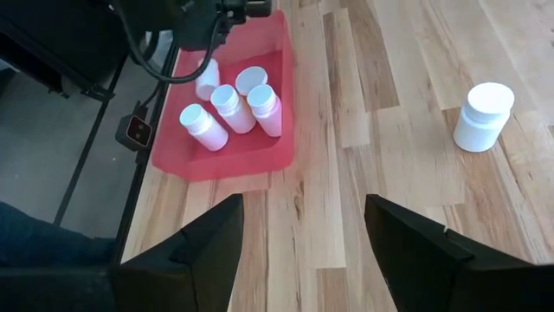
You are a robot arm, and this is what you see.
The distance separating the basket at (260, 142) and the point at (293, 141) is roughly 5.5 cm.
The distance separating the point at (340, 19) and the point at (260, 119) is roughly 24.9 cm.
The distance separating the point at (54, 109) and the point at (405, 68) is roughly 296.7 cm.
The distance separating the point at (165, 122) and the point at (26, 102) is roughly 323.0 cm.
